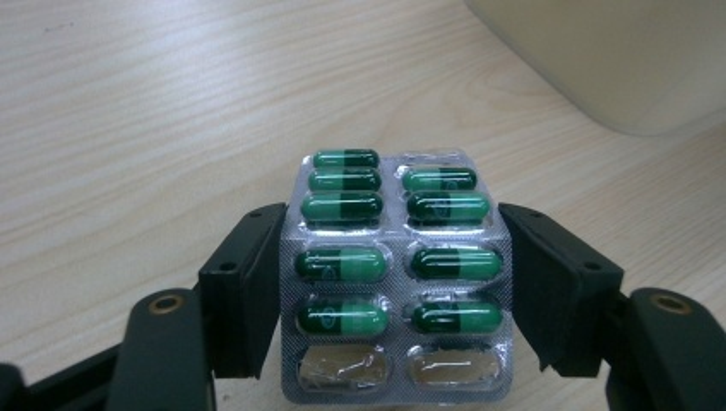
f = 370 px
(1) Where along the depth axis is the blister pack @ (x=394, y=274), counting from the camera in millimetres? A rough figure will do. Answer in a sentence.
Solution: The camera is 82 mm from the blister pack @ (x=394, y=274).
(2) Check if the point at (x=53, y=321) is closer to camera than the point at (x=553, y=333).
Solution: No.
(3) What's the 3D distance the point at (x=535, y=322) to the blister pack @ (x=394, y=274) in millimetres? A rough figure will do. Tell me briefly.
Solution: Around 32 mm.
(4) How distant is the point at (x=53, y=321) from the point at (x=401, y=288) in millimetres? A rough figure will do. Tell me briefly.
Solution: Looks like 117 mm.
(5) Not the pixel distance, the real one: how far is the point at (x=206, y=131) from the point at (x=326, y=266) in millimetres? A rough figure will do. Tell me briefly.
Solution: ~113 mm
